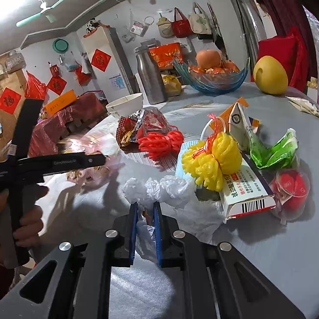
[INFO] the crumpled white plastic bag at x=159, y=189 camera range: 0.12 metres.
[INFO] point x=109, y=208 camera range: 0.17 metres.
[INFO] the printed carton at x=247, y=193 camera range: 0.09 metres.
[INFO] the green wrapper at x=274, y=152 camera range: 0.12 metres.
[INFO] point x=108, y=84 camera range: 2.17 metres.
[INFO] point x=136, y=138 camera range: 0.22 metres.
